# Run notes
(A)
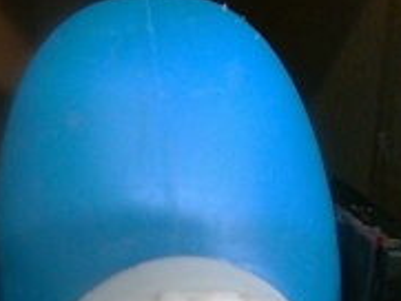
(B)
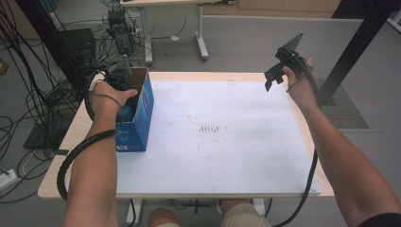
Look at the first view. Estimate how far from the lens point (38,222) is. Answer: Around 7.2 cm.
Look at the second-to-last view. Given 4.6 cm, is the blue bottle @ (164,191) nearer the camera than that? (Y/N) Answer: N.
